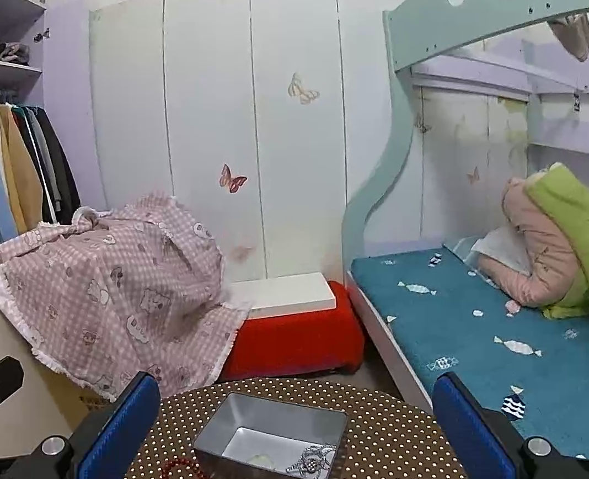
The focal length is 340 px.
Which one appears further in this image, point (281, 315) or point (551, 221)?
point (281, 315)

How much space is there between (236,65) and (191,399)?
1.366m

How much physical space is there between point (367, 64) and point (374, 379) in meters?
1.442

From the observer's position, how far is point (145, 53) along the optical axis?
127.7 cm

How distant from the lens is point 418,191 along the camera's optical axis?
160.1 centimetres

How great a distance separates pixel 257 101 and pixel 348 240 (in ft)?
2.529

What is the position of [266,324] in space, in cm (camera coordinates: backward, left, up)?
(-132.3, 11.1, -33.7)

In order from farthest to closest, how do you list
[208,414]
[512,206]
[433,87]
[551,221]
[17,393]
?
[433,87], [512,206], [551,221], [17,393], [208,414]

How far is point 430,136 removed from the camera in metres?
1.529

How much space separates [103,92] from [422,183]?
157.9cm

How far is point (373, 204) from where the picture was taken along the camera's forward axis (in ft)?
5.198

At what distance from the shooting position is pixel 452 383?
9.1cm

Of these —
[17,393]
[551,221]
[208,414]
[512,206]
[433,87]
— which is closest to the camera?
[208,414]

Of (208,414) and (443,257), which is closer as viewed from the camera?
(208,414)

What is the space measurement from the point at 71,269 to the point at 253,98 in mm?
1035

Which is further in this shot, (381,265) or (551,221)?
(381,265)

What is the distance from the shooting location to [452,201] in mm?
1633

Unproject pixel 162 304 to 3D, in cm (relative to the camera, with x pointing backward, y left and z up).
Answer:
(-101.8, 42.3, -19.9)

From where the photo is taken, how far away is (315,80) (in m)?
1.415

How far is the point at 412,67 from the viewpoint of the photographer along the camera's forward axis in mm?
1382

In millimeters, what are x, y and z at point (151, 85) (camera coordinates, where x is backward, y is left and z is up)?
(-1329, 632, 708)

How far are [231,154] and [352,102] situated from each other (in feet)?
1.936

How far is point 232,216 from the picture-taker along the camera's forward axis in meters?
1.550
